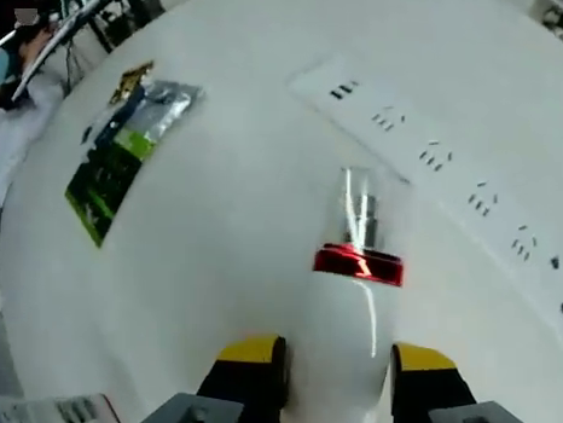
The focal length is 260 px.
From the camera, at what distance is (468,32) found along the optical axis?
0.647 feet

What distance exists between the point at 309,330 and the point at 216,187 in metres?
0.109

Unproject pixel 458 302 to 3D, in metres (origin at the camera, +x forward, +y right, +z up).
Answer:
(0.107, 0.093, -0.050)

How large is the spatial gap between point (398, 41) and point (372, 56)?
4.5cm

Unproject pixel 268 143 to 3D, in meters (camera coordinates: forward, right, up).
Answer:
(0.168, -0.010, 0.045)

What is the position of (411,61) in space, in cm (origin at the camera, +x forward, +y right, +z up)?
(18.0, 10.8, 14.0)

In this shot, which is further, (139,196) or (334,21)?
(334,21)

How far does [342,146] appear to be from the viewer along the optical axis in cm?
15.6

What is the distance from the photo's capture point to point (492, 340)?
0.307ft

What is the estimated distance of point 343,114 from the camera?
0.166 meters

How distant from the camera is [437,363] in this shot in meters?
0.068

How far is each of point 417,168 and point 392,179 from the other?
0.064 ft

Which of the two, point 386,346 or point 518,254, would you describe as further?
point 518,254

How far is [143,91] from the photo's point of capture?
0.761 ft

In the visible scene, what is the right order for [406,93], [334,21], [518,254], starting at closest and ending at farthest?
[518,254], [406,93], [334,21]

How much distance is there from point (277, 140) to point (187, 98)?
0.348 feet

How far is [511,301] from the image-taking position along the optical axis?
9.8 cm

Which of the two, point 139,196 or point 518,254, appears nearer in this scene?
point 518,254

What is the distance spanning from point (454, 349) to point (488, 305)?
0.109 feet

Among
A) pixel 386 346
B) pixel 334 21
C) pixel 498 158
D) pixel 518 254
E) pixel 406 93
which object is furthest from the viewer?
pixel 334 21

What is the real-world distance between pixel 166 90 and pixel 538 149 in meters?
0.347

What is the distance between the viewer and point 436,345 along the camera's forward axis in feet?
0.335

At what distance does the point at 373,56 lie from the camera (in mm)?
189
